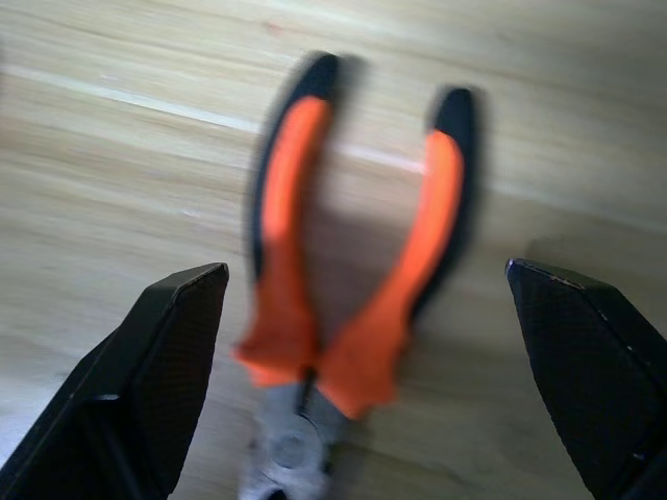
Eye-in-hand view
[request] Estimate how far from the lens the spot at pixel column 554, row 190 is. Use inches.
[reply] 4.6 inches
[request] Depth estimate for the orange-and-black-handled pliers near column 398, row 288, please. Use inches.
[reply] 4.0 inches
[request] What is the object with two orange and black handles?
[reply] A pair of pliers or cutters
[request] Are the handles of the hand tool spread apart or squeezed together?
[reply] Spread apart
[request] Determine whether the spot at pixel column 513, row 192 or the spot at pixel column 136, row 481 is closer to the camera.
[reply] the spot at pixel column 136, row 481
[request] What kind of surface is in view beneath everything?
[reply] A light wood-grain surface
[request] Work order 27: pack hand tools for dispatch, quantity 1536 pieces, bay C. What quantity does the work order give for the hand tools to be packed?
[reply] The work order gives a quantity of 1536 pieces.
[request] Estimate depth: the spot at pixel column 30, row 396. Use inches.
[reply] 4.7 inches
